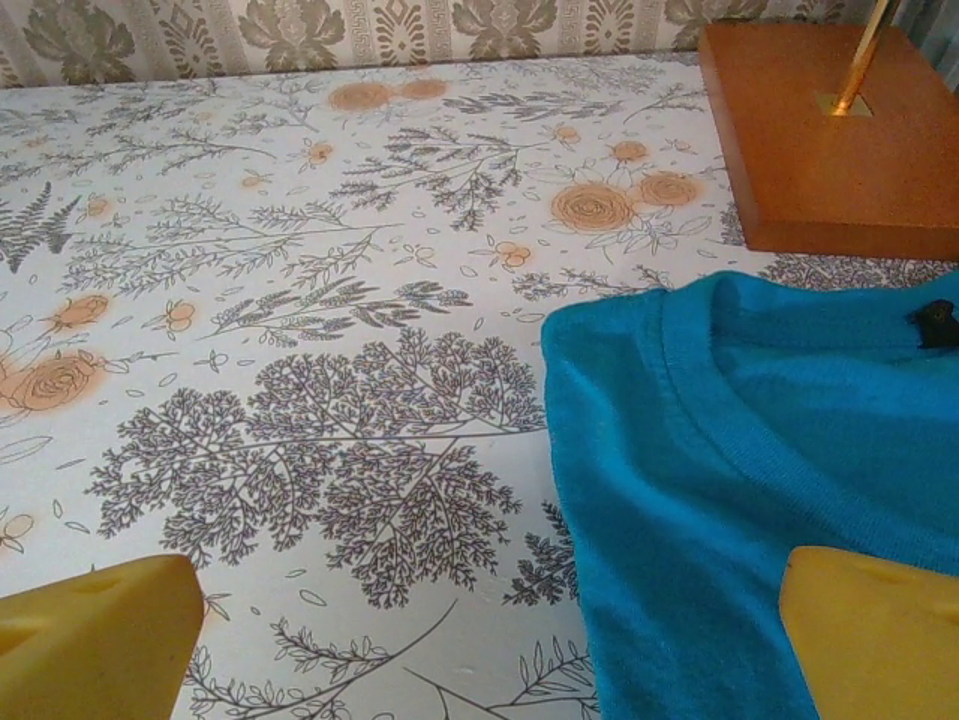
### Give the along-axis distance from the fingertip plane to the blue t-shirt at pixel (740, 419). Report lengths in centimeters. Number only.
6.8

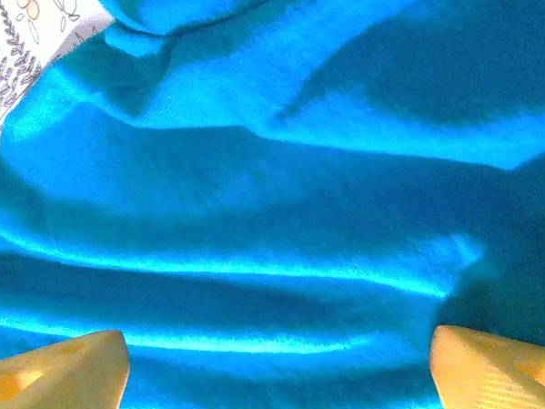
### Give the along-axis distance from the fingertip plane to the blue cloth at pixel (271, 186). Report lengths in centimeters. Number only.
2.6

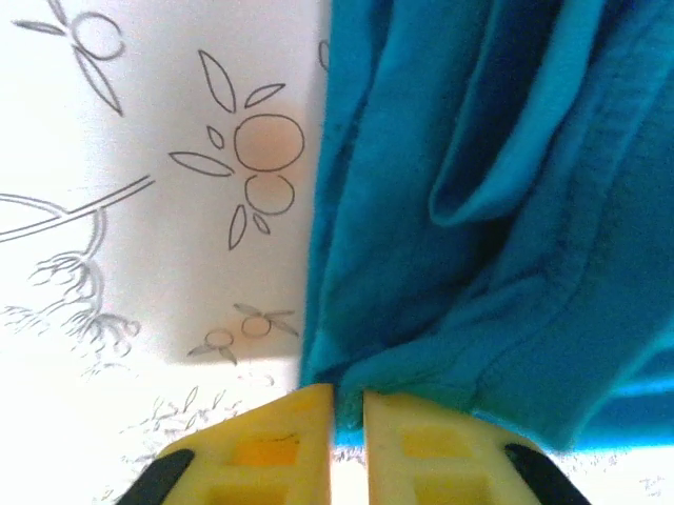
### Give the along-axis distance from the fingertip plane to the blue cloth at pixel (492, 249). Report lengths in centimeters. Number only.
0.9

